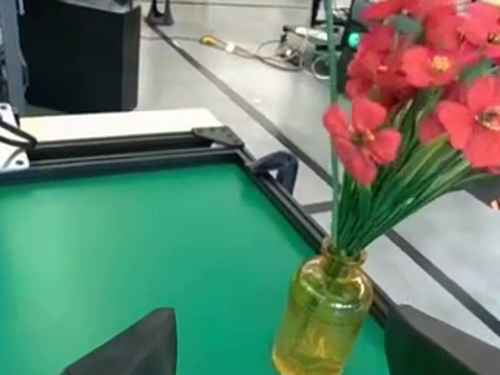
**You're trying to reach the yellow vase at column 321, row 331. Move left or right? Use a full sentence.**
The yellow vase at column 321, row 331 lies to the gripper's right.

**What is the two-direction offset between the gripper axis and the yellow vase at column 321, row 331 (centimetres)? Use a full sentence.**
The sideways and vertical offset from the gripper's axis to the yellow vase at column 321, row 331 is 6.3 cm right and 14.3 cm down.

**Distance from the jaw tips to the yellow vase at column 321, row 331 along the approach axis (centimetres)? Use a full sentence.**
The approach depth from the fingertips to the yellow vase at column 321, row 331 is about 24.8 cm.

